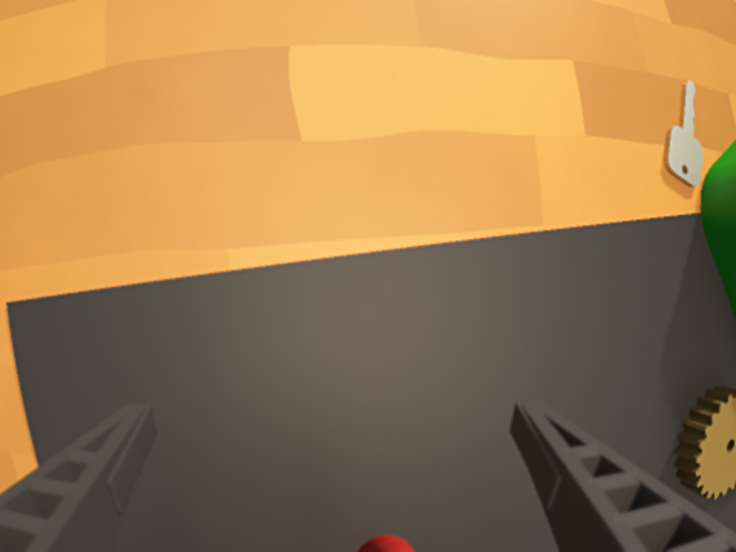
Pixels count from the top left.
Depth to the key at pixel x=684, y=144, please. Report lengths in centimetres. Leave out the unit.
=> 16.6
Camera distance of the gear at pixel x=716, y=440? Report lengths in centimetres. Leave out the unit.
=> 15.5
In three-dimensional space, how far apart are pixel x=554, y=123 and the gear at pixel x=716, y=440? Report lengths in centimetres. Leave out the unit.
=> 14.3
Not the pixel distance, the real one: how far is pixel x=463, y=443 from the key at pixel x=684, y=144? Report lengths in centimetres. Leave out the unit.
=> 14.9
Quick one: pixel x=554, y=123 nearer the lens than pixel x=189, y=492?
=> no
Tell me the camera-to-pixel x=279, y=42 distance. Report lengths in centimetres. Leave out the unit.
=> 13.9
